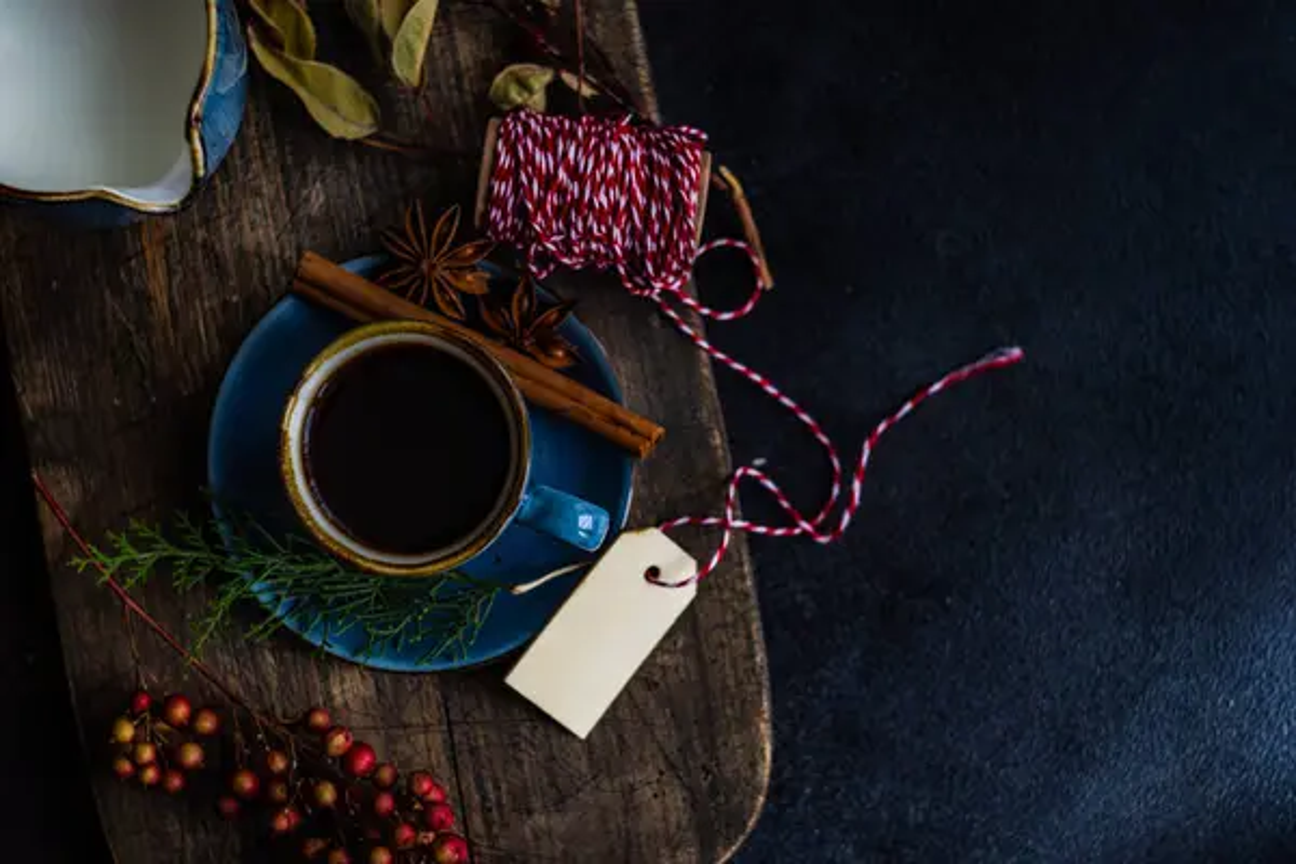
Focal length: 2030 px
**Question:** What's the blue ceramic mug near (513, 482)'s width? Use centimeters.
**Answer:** ~6.7 centimeters

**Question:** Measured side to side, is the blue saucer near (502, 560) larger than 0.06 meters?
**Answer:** yes

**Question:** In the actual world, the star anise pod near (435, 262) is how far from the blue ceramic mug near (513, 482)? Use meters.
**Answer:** ~0.070 meters

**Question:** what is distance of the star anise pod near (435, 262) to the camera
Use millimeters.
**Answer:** ~579 millimeters

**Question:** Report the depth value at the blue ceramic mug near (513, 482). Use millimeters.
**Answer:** ~557 millimeters

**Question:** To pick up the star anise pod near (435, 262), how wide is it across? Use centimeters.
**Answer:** ~3.2 centimeters

